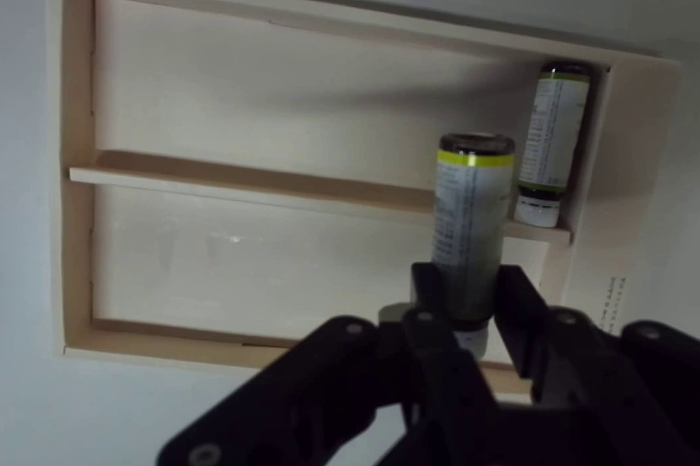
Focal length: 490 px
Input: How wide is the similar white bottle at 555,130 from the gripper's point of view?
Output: 2.3cm
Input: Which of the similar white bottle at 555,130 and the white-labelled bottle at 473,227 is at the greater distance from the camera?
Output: the similar white bottle
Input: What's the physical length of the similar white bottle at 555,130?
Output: 7.9cm
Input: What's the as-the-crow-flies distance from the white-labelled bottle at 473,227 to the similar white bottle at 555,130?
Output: 11.0cm
